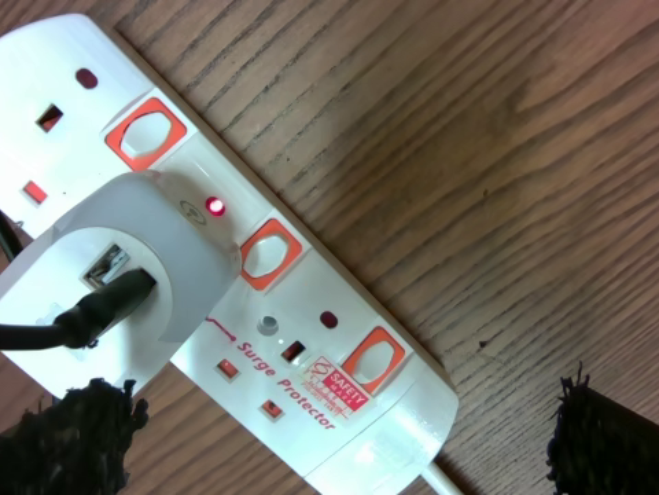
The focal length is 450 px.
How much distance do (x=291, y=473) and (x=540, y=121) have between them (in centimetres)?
18.1

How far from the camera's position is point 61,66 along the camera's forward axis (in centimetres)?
13.9

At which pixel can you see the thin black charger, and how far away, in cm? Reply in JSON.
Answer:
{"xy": [8, 330], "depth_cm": 8.3}

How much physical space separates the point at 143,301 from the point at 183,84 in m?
0.086

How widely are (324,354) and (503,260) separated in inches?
3.16

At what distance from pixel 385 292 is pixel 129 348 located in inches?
3.78

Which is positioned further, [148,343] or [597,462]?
[148,343]

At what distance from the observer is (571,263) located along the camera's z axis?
0.175m

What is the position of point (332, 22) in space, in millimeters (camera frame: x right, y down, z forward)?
(1, -80, 157)

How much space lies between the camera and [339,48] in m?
0.159

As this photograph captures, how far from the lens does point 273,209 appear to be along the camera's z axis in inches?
6.07

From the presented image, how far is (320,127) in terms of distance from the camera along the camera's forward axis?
6.51 inches

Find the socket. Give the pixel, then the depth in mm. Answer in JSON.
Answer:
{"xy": [326, 330], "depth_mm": 158}

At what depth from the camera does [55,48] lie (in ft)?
0.453

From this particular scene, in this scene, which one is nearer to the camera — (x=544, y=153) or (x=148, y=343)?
(x=148, y=343)

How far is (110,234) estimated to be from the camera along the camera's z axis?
0.383 feet

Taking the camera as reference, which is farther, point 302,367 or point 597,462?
point 302,367

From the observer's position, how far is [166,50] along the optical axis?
0.526 ft

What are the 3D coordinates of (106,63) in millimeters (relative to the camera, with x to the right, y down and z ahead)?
(-70, -58, 141)
